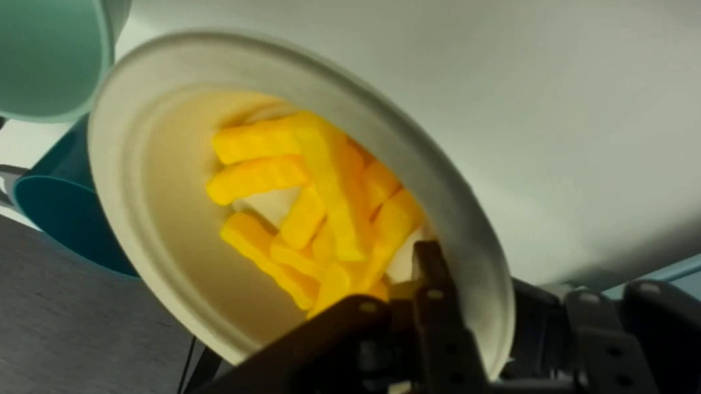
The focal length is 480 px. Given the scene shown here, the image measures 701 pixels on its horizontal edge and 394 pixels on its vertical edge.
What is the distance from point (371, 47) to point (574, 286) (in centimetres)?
23.2

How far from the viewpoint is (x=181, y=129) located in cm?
18.1

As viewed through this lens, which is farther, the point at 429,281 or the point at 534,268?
the point at 534,268

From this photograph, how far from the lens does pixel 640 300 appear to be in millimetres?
118

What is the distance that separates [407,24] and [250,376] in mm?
190

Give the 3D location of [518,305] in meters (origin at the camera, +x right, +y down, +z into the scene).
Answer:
(0.043, 0.028, 0.123)

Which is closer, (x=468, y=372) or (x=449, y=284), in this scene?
(x=468, y=372)

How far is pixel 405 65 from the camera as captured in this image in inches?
9.97

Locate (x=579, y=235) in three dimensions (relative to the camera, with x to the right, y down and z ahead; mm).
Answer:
(147, 25, 311)

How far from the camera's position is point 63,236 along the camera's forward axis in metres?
0.366

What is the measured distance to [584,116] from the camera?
24.4 centimetres

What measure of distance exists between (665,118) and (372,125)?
0.178 metres

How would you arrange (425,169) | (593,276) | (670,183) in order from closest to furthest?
1. (425,169)
2. (670,183)
3. (593,276)

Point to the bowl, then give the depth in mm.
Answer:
(9, 48), 249 mm

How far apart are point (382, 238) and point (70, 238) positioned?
11.91 inches

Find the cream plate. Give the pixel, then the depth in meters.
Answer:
(167, 239), 0.208 meters

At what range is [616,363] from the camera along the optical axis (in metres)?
0.088

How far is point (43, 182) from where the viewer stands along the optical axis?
34.8cm

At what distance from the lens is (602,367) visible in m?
0.087
